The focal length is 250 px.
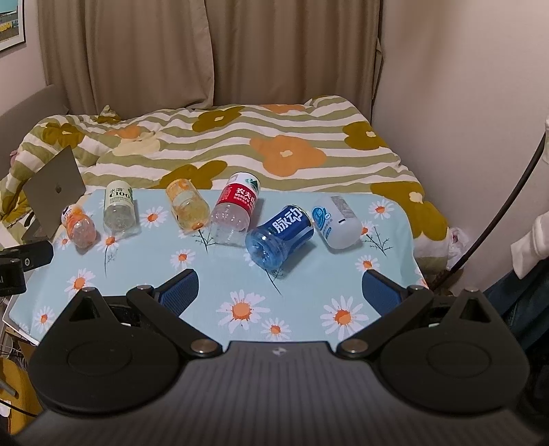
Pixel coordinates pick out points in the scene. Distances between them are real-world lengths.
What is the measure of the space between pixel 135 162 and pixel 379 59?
1349 millimetres

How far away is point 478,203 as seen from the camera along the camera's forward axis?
64.9cm

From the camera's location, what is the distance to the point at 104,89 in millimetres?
1299

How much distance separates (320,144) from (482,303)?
3.298ft

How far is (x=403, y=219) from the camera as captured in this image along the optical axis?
1.367ft

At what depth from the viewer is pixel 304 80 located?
1.449 m

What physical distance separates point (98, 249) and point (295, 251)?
1.149 ft

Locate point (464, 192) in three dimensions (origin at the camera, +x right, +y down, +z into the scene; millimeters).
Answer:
(648, -61, 721)

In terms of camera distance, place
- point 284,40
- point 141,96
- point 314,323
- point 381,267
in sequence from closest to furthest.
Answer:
point 314,323, point 381,267, point 284,40, point 141,96

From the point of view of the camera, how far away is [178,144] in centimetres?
105.1

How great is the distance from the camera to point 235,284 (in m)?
0.346

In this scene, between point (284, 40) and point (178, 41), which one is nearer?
point (178, 41)

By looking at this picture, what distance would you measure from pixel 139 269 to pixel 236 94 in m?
1.369

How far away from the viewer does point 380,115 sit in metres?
1.326

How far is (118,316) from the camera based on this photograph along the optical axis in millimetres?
77

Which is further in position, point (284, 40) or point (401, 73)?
point (284, 40)

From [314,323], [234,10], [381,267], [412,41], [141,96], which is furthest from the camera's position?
[141,96]

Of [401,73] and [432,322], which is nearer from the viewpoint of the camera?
[432,322]

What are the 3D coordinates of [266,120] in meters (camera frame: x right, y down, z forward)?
(-0.056, -0.422, 1.152)

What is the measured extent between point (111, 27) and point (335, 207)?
168.8 cm

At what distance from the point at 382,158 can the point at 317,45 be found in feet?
2.910

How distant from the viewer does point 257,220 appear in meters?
0.441

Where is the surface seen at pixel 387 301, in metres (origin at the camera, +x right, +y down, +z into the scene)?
(0.050, 0.041, 0.103)
